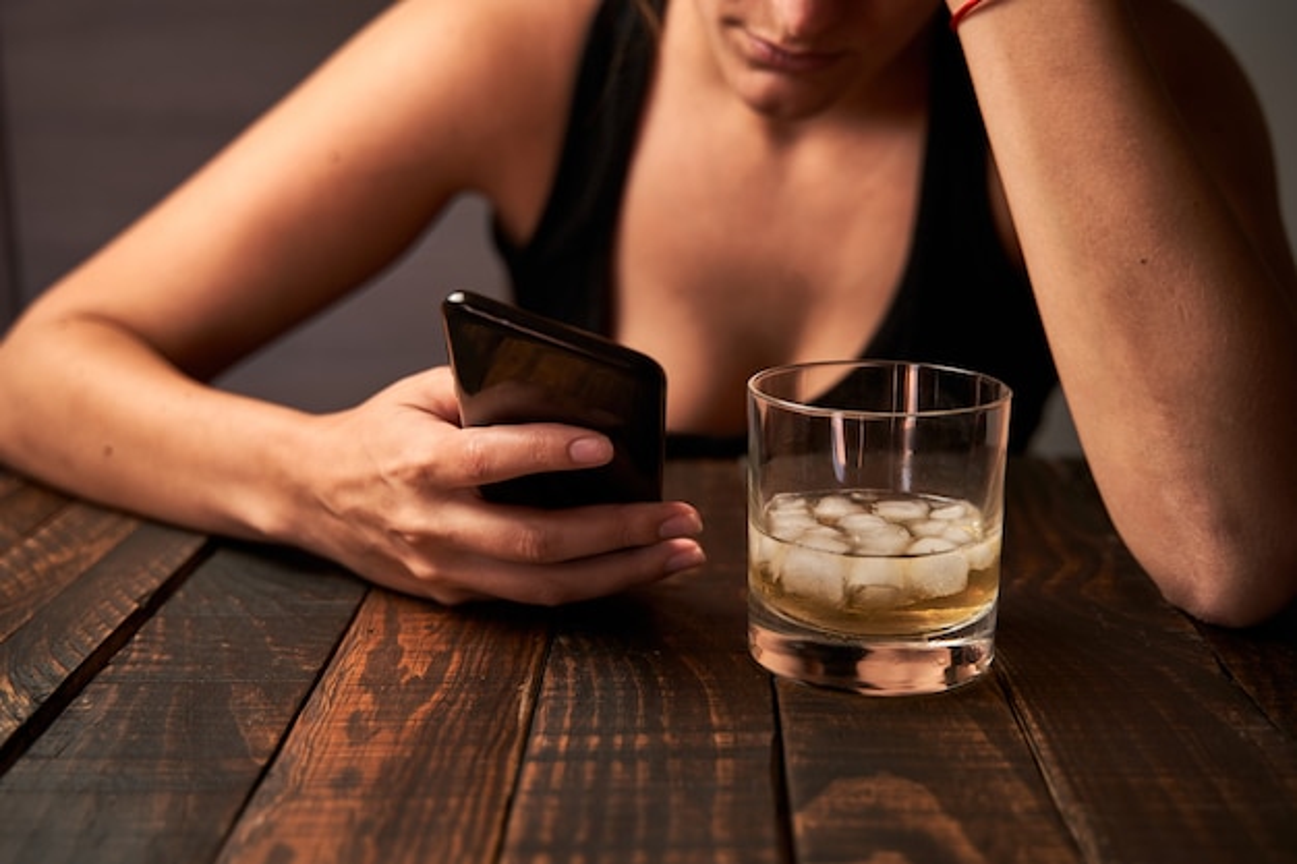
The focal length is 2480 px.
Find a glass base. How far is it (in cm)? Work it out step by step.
Location: (871, 655)
Edge pixels: (748, 647), (989, 664)
Apparent size = √((989 - 748)² + (664 - 647)²) = 242 px
Actual size ≈ 7.5 cm
Depth = focal length · actual size / apparent size = 2480 · 7.5 / 242 = 76.9 cm
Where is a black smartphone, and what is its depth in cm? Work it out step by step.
Location: (558, 392)
Edge pixels: (442, 305), (661, 479)
Apparent size = √((661 - 442)² + (479 - 305)²) = 280 px
Actual size ≈ 9.0 cm
Depth = focal length · actual size / apparent size = 2480 · 9.0 / 280 = 79.7 cm
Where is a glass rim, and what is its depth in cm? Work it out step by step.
Location: (879, 413)
Edge pixels: (746, 388), (1012, 392)
Apparent size = √((1012 - 746)² + (392 - 388)²) = 266 px
Actual size ≈ 8.3 cm
Depth = focal length · actual size / apparent size = 2480 · 8.3 / 266 = 77.4 cm
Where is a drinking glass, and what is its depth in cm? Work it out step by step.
Location: (873, 523)
Edge pixels: (873, 693), (877, 361)
Apparent size = √((877 - 873)² + (693 - 361)²) = 332 px
Actual size ≈ 10.3 cm
Depth = focal length · actual size / apparent size = 2480 · 10.3 / 332 = 76.9 cm
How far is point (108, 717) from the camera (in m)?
0.757
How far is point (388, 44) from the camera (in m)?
1.086
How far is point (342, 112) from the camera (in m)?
1.073
